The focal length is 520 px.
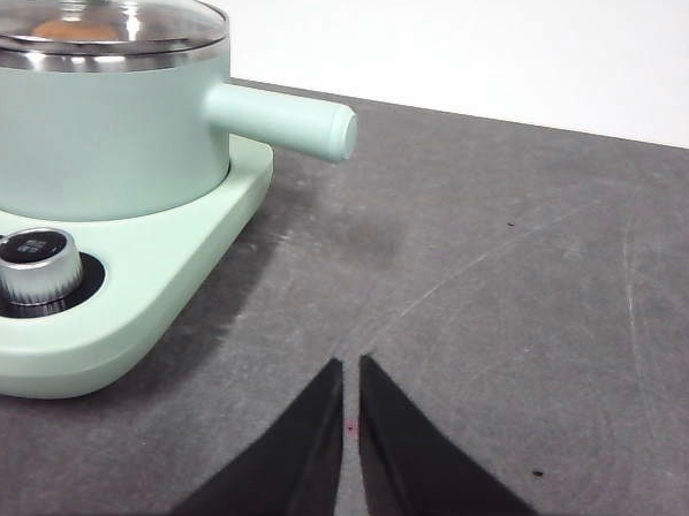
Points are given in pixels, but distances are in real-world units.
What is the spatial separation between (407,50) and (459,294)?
0.43 metres

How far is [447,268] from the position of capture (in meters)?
0.38

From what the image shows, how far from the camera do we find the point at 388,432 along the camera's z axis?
86mm

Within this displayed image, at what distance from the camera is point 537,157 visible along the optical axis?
0.58 metres

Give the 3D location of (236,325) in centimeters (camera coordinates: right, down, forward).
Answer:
(-6.4, 4.0, 30.8)

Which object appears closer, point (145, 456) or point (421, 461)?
point (421, 461)

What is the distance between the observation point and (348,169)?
1.659 ft

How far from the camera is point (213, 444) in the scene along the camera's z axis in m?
0.24

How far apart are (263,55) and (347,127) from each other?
1.599 feet

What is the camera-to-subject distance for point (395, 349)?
0.30 m

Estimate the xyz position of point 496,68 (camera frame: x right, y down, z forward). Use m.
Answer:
(0.193, -0.242, 0.659)

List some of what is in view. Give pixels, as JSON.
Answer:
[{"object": "lid", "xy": [99, 23]}]

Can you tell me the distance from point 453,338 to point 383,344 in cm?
4.5

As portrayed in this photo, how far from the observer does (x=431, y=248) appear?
40.1 centimetres

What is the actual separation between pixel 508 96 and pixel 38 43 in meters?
0.57

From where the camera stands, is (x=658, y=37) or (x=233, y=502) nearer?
(x=233, y=502)

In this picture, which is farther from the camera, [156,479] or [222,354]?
[222,354]

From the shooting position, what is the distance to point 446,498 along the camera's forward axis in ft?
0.23
